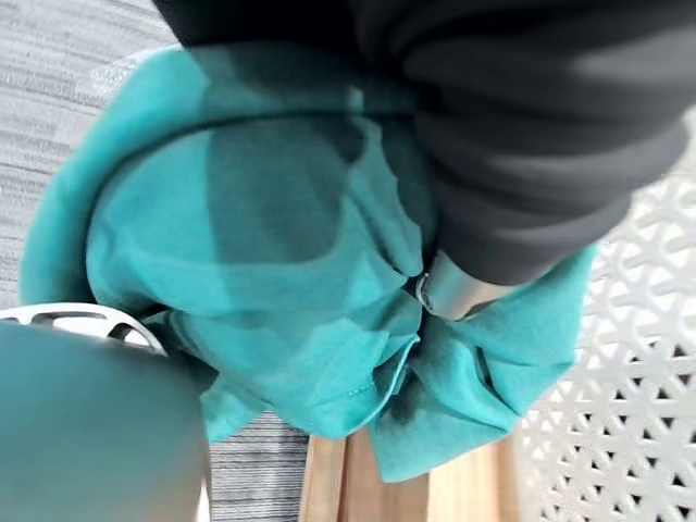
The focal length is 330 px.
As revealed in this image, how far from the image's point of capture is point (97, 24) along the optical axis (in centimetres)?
57.5

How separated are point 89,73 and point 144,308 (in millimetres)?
714

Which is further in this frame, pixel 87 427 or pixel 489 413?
pixel 489 413

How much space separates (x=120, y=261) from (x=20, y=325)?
1.32 inches

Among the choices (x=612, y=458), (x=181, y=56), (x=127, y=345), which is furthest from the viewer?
(x=612, y=458)

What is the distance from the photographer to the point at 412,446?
129mm

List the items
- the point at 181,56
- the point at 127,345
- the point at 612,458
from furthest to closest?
the point at 612,458 > the point at 127,345 > the point at 181,56

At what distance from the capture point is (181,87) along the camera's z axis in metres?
0.067

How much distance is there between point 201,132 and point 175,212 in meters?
0.018

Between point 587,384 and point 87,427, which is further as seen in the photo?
point 587,384

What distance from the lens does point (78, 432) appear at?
72 millimetres

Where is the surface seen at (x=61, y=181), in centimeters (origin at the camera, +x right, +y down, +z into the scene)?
(-7.2, -2.2, 8.0)

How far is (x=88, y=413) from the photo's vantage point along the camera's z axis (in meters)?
0.075

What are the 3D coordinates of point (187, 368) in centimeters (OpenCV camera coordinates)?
(-5.3, 3.0, 10.2)

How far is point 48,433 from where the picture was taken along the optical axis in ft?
0.224

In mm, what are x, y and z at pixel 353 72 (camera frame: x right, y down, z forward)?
(-1, -41, 68)

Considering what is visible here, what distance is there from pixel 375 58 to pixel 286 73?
19 millimetres

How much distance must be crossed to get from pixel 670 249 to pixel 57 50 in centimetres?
83.4

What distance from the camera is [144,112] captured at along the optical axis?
6.9 cm

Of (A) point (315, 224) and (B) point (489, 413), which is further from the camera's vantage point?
(B) point (489, 413)

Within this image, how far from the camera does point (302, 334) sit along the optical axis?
0.083 meters

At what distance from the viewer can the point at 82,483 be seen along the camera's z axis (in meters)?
0.068
